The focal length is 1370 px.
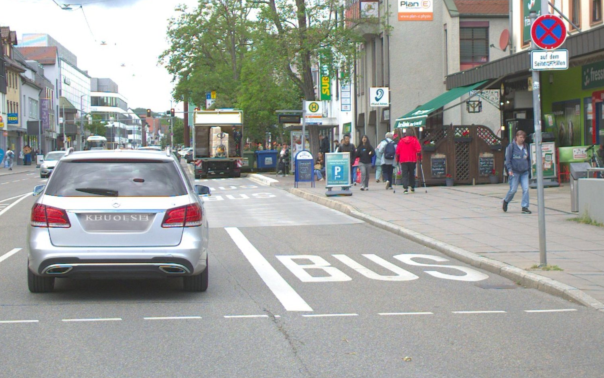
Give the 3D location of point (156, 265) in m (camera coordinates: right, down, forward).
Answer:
(-1.36, 0.71, 12.82)

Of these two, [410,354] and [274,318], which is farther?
[274,318]

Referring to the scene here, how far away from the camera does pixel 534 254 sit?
17986 millimetres

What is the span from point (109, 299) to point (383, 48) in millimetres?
52740

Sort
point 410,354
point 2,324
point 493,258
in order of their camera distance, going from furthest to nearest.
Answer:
point 493,258 → point 2,324 → point 410,354

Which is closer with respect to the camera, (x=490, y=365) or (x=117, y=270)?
(x=490, y=365)

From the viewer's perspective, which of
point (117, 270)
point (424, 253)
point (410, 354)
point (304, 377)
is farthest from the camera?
point (424, 253)

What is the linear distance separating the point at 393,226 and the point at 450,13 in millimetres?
34820

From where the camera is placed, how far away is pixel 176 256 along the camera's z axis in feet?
42.1

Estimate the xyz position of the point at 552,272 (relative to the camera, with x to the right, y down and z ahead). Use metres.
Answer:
(2.84, 0.94, 15.61)

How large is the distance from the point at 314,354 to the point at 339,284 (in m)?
5.11

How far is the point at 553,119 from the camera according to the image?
40.9 m

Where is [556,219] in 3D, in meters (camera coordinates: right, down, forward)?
(4.48, 0.54, 24.32)

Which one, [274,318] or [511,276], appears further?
[511,276]

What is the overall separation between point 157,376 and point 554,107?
3520 centimetres

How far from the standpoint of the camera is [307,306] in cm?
1292

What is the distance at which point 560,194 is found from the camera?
32062 mm

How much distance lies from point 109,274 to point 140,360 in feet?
10.7

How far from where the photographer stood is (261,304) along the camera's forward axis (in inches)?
520

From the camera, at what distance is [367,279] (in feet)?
51.7

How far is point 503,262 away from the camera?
662 inches

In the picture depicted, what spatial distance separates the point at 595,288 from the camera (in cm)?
1406

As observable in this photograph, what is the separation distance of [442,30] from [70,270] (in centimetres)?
4741
